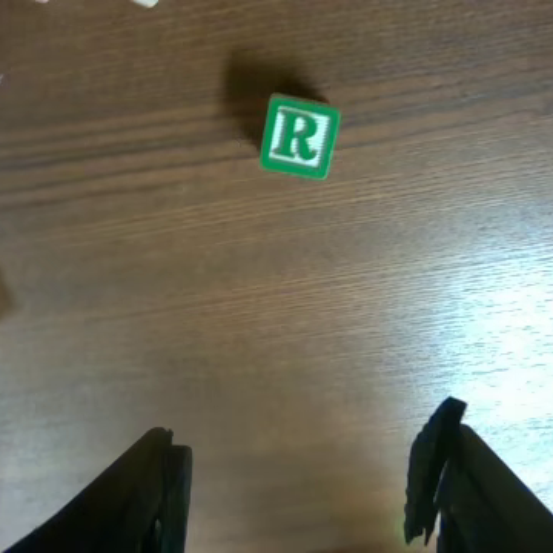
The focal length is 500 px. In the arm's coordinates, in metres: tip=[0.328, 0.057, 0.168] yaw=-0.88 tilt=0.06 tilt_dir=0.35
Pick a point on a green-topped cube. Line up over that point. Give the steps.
Green-topped cube: at (303, 122)
Where the gripper would land: (272, 216)
Error right in the image: about 0.013 m
Error up in the image: about 0.050 m
Image right, in the arm's axes = (cos(yaw), sin(yaw)) = (cos(-0.88), sin(-0.88)) = (0.637, -0.771)
Image up, in the arm's axes = (-sin(yaw), cos(yaw)) = (0.771, 0.637)
Move = error right * image right + error up * image up = 0.013 * (0.637, -0.771) + 0.050 * (0.771, 0.637) = (0.047, 0.022) m
Goal = tip + move = (0.328, 0.057) + (0.047, 0.022) = (0.375, 0.079) m
Distance to move = sqrt(0.047^2 + 0.022^2) = 0.052 m
Already lined up (within 0.02 m)? 0.052 >= 0.02, so no
